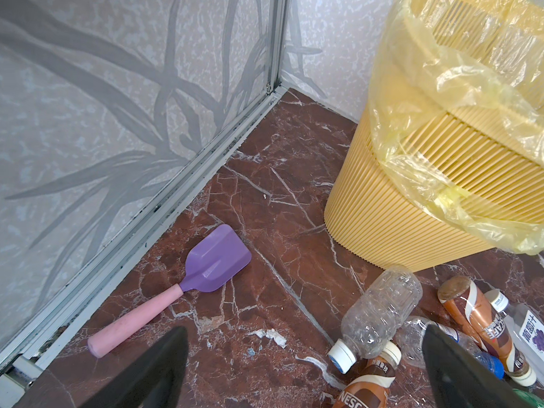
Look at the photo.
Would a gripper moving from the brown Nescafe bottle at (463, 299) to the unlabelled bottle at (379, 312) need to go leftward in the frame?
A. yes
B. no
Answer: A
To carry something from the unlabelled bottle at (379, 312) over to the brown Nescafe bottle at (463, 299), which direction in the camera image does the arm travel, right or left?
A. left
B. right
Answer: B
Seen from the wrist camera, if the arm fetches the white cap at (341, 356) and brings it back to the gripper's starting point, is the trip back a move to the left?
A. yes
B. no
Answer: A
